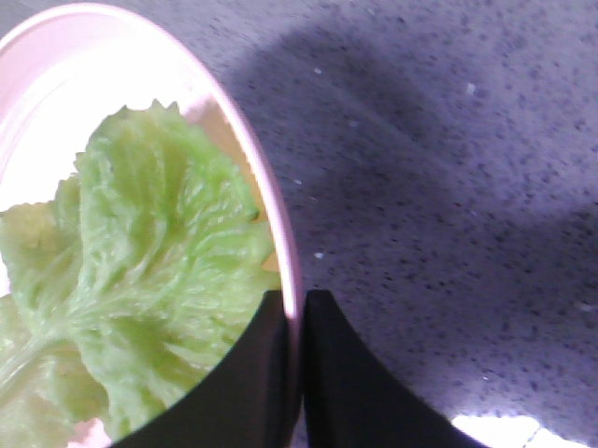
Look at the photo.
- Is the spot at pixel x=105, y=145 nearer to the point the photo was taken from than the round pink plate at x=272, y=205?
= No.
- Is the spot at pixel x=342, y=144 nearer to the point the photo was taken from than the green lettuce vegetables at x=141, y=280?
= No.
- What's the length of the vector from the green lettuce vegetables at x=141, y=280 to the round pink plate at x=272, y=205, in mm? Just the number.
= 60
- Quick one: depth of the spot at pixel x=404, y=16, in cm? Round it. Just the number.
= 19
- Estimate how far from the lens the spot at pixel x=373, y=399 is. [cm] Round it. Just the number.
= 7
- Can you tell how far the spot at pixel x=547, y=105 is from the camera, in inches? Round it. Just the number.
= 6
